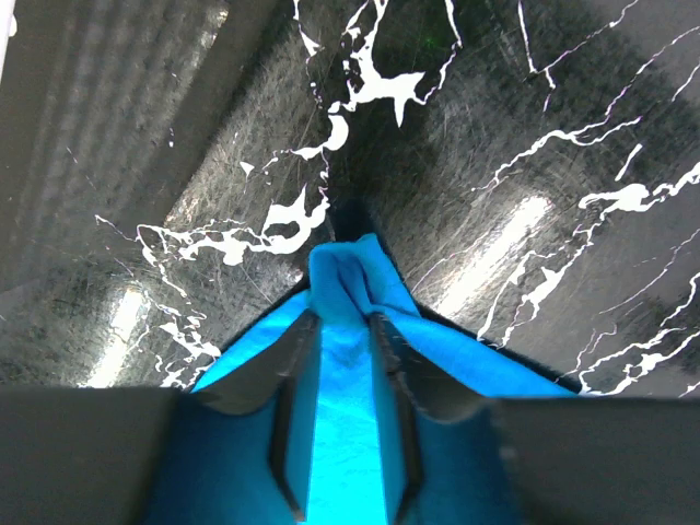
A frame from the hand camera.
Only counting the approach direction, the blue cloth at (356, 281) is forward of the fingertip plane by 7 mm.
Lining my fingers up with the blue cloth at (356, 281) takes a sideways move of 3 mm to the right.
